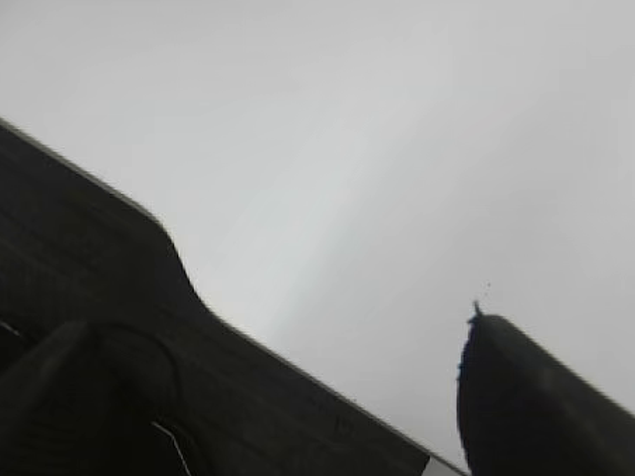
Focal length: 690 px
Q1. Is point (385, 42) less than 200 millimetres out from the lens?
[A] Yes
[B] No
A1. B

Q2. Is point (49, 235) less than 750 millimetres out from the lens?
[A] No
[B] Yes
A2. A

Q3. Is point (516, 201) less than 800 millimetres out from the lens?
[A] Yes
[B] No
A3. A

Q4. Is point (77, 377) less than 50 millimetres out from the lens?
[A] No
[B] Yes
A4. A

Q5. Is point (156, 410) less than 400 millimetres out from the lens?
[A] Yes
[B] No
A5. B

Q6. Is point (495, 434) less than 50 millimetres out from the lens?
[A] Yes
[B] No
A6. B

